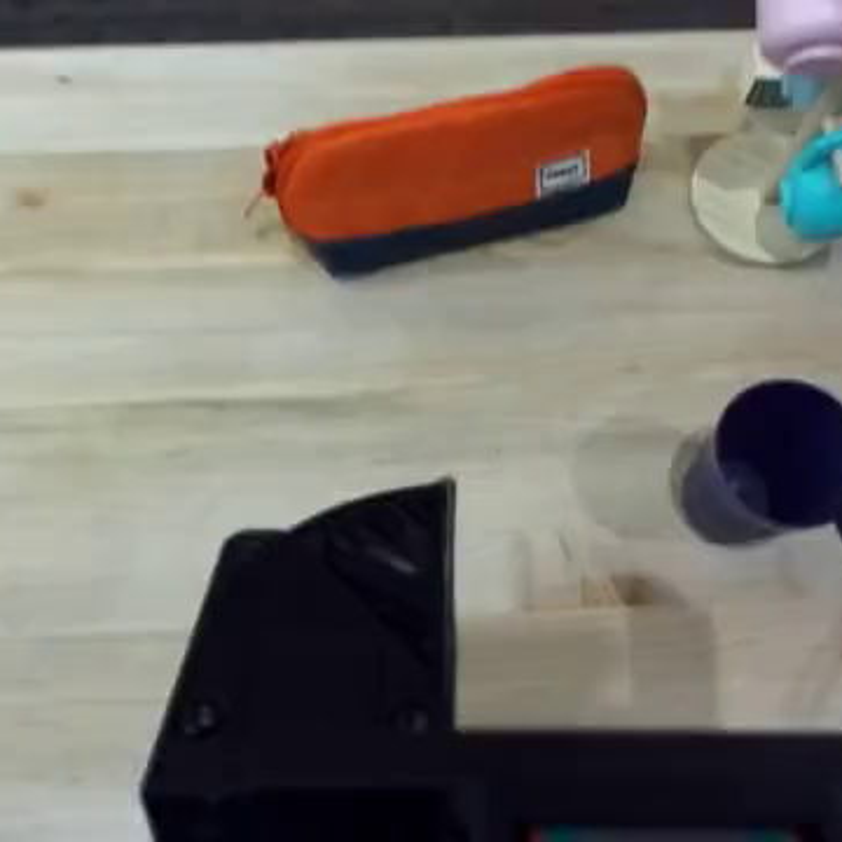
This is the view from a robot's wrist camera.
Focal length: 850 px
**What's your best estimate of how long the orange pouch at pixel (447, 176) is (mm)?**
230 mm

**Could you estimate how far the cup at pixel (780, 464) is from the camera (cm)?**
48.0 cm

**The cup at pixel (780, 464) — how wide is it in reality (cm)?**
7.5 cm

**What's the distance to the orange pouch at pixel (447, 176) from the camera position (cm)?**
50.2 cm

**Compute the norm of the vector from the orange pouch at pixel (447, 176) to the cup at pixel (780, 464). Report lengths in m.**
0.253 m

